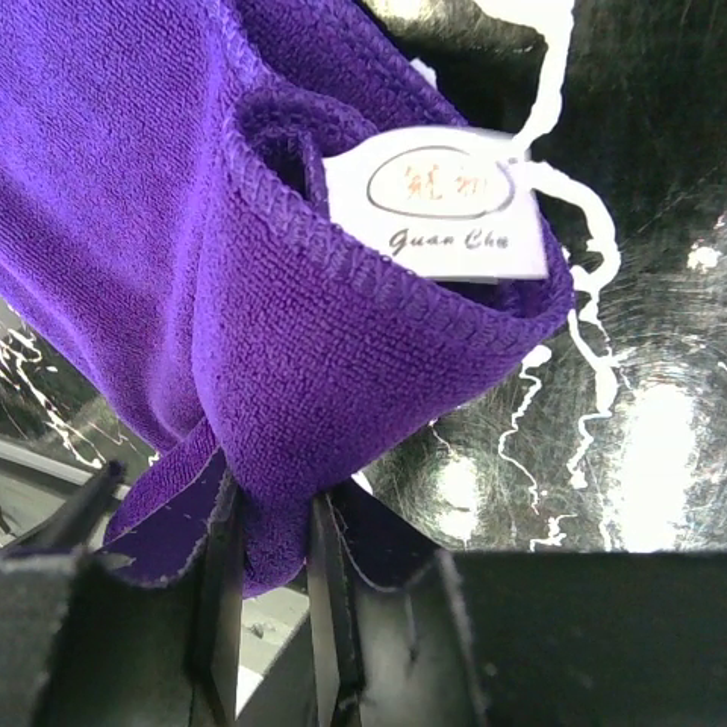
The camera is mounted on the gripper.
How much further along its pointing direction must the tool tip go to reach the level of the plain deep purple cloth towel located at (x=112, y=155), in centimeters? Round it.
5 centimeters
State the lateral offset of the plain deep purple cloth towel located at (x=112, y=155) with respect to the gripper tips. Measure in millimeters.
39 millimeters left
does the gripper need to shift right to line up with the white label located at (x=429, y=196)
yes
